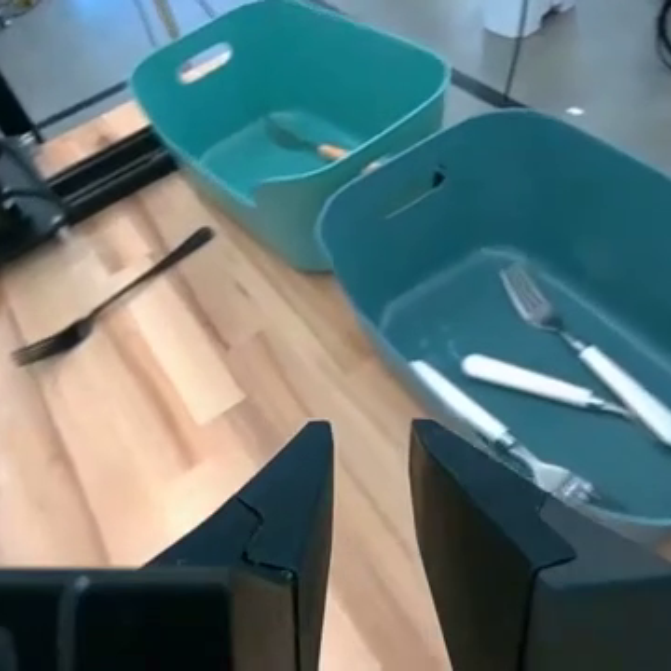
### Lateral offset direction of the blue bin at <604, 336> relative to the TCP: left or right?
right

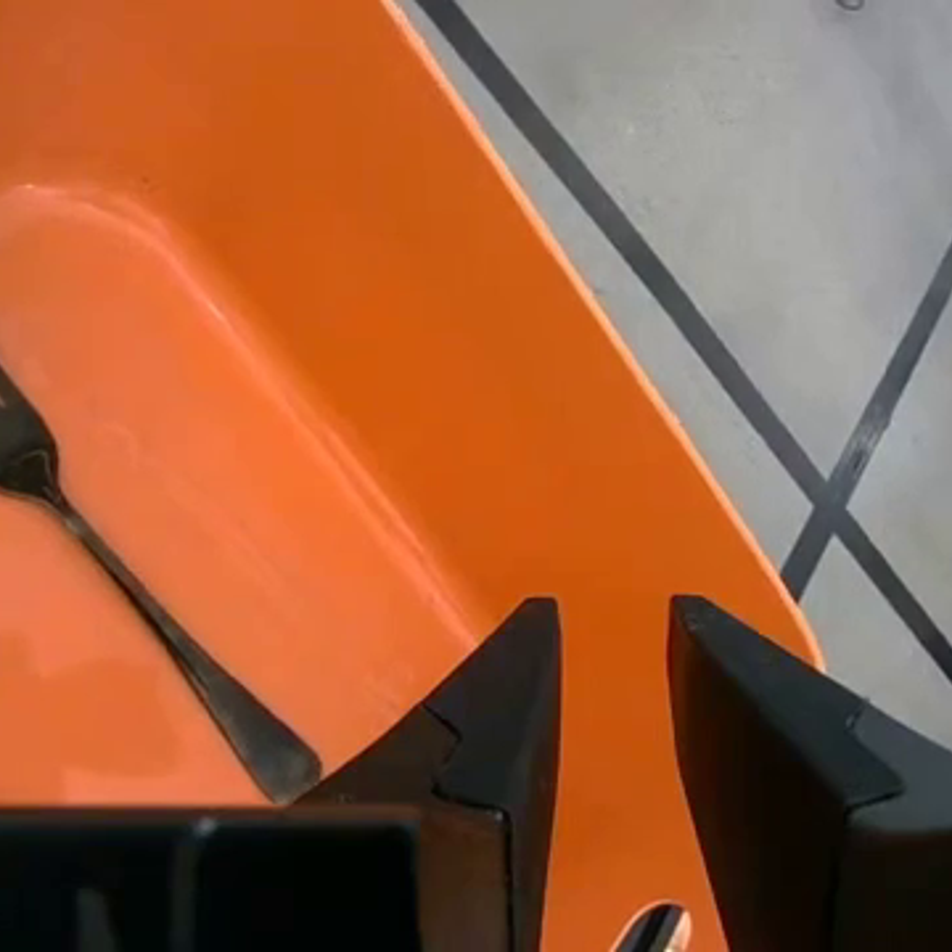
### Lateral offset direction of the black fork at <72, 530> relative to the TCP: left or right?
left

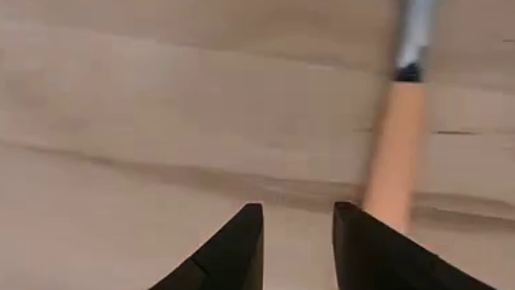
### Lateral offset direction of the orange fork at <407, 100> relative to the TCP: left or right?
right

